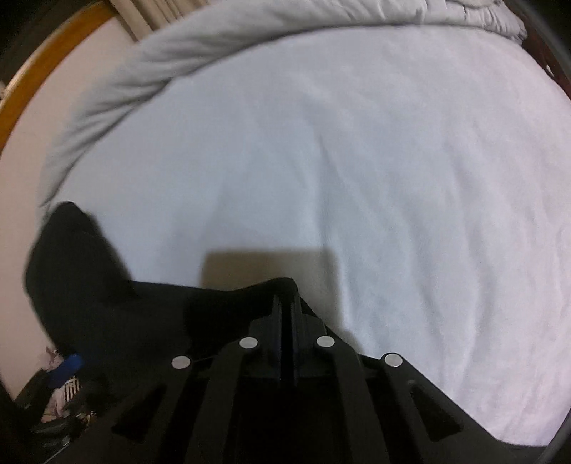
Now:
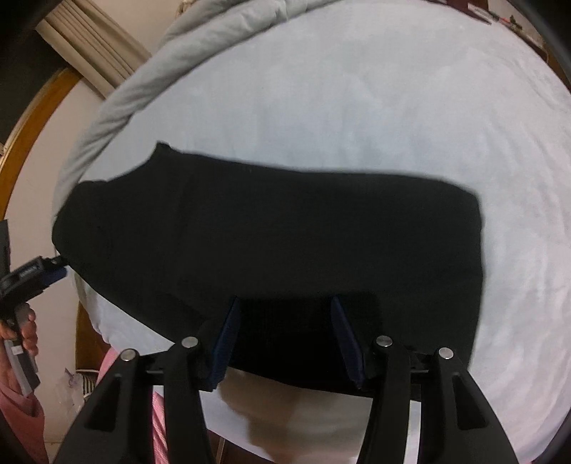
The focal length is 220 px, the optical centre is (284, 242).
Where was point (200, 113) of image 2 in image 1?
[331, 158]
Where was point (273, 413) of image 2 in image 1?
out of view
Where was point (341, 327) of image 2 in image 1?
on the gripper
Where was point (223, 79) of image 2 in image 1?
[364, 88]
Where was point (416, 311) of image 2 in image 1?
out of view
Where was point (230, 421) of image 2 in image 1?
out of view
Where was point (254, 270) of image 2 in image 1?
out of view
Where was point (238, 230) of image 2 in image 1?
out of view
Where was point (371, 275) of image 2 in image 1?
out of view
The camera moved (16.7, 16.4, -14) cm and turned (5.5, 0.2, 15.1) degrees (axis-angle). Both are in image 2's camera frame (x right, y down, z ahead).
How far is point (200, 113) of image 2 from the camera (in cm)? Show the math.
Match in image 1: (331, 158)
Lens distortion: too large to triangulate
Depth by eye ~ 31.2 cm
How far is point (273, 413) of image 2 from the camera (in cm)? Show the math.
Match in image 1: out of view, so can't triangulate
Depth by eye ~ 13.6 cm
